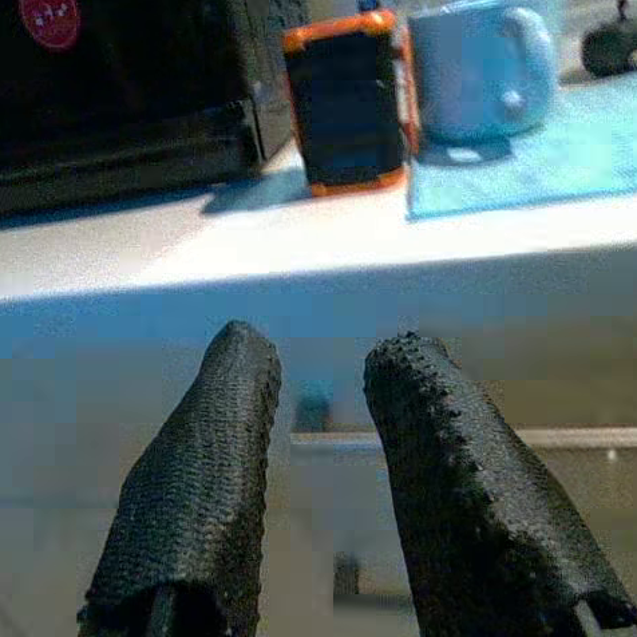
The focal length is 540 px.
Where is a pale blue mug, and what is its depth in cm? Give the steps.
Pixel: (485, 48)
Edge pixels: (415, 76), (554, 61)
Size in the image = sqrt((554 - 415)^2 + (76 - 61)^2) = 140 px
Actual size: about 7.2 cm
Distance = focal length * actual size / size in the image = 540 * 7.2 / 140 = 27.8 cm
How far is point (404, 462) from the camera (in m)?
0.082
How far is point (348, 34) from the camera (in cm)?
25.3
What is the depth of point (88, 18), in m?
0.344
